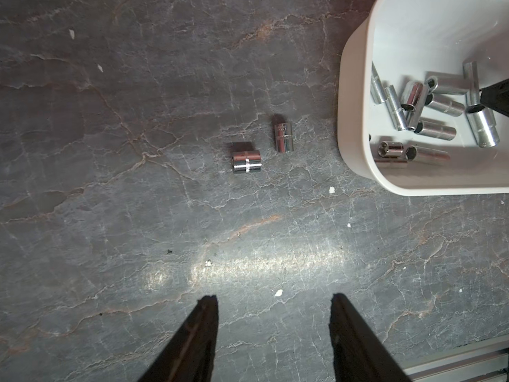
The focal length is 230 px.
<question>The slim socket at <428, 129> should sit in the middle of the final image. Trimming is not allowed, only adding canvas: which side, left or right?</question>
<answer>Right.</answer>
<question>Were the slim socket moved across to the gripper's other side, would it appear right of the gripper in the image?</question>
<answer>No.</answer>
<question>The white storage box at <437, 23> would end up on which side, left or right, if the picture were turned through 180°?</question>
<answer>Left.</answer>
